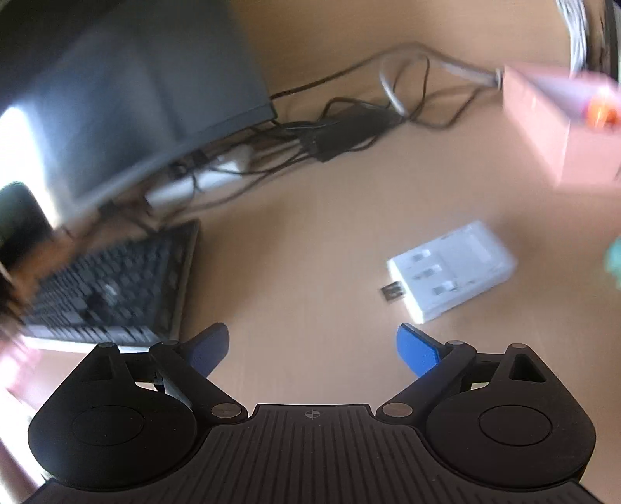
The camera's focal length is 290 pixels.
Question: What distance separates the spot at pixel (x=281, y=399) from the spot at pixel (x=423, y=62), in millimetres?
Answer: about 410 millimeters

Question: Camera-wise, the white USB hub @ (x=452, y=274) or the black keyboard @ (x=112, y=287), which is closer?
Answer: the white USB hub

Question: Between the white USB hub @ (x=452, y=274) and the black keyboard @ (x=112, y=287), how far is it, in millimetres?
Answer: about 305 millimeters

Question: How far apart are the dark monitor @ (x=131, y=101) and the black adapter @ (x=349, y=132) in real space, point to point, in millimetres?
Answer: about 254 millimeters

Question: I need to know: is the black adapter @ (x=349, y=132) over 700 millimeters from the camera?
Answer: no

